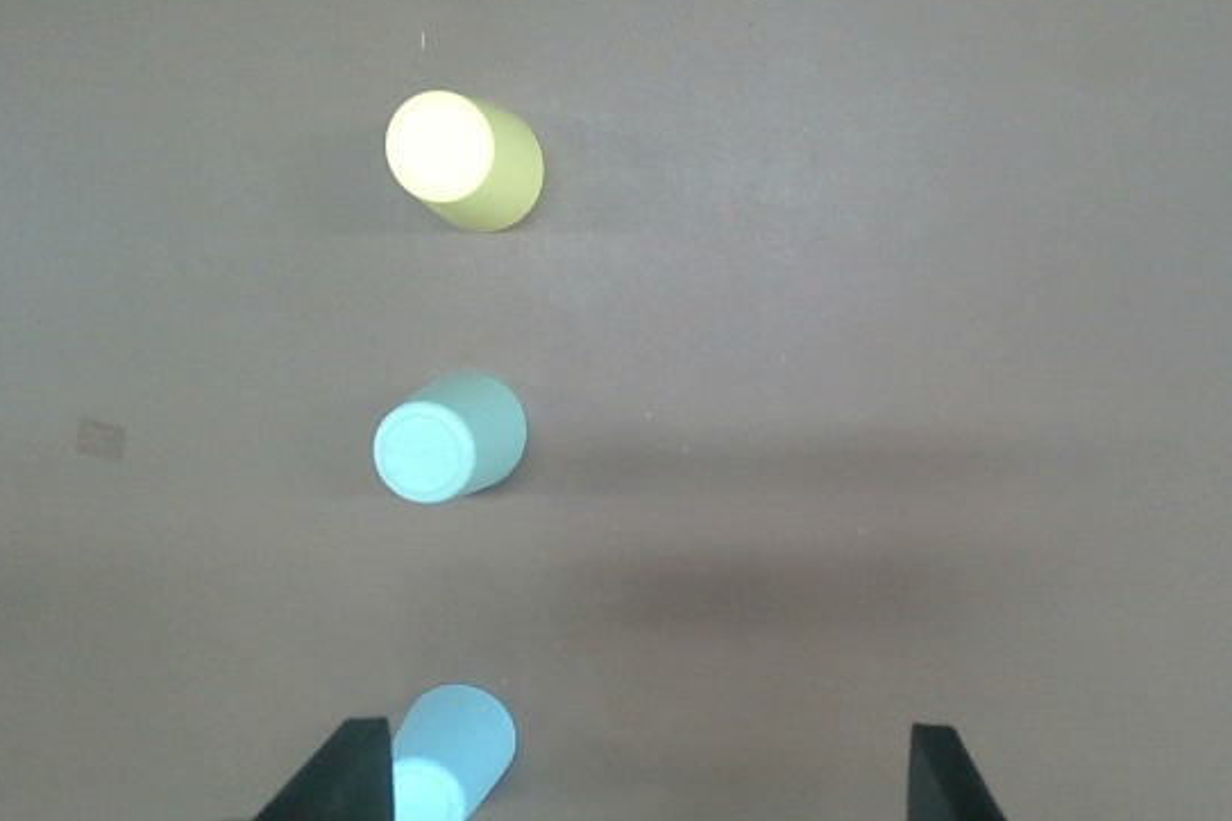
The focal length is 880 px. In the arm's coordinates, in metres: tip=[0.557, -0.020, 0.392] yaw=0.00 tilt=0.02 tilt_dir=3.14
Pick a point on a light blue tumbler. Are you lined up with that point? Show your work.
Light blue tumbler: at (452, 438)
Where the gripper would land: (709, 447)
Gap right in the image ≈ -0.137 m
Gap up in the image ≈ 0.018 m
Image right, in the arm's axes = (cos(yaw), sin(yaw)) = (cos(0.00), sin(0.00)) = (1.000, 0.000)
Image up, in the arm's axes = (-sin(yaw), cos(yaw)) = (0.000, 1.000)
Move = gap right * image right + gap up * image up = -0.137 * (1.000, 0.000) + 0.018 * (0.000, 1.000) = (-0.137, 0.018) m
Goal = tip + move = (0.557, -0.020) + (-0.137, 0.018) = (0.420, -0.002) m
Distance to move = sqrt((-0.137)^2 + 0.018^2) = 0.138 m
Lined up (within 0.02 m)? 0.138 >= 0.02, so no
